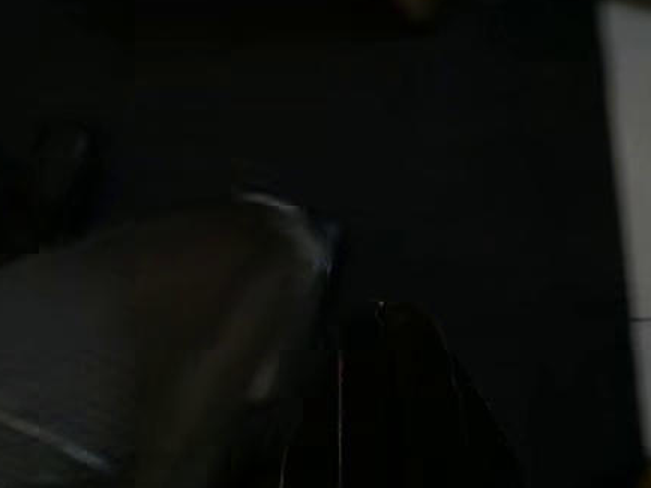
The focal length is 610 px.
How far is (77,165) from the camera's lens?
24.96 inches

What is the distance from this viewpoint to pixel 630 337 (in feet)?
2.12

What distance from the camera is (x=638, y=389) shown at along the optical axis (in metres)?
0.65

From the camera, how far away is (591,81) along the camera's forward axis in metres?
0.65

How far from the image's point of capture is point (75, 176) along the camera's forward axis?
63.6cm

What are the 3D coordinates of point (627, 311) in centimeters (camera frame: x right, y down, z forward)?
(32.1, 7.1, 64.6)

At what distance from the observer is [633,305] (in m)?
0.65

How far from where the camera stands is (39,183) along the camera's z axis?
616 millimetres

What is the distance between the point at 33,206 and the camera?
0.61m

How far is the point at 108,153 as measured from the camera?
0.66m
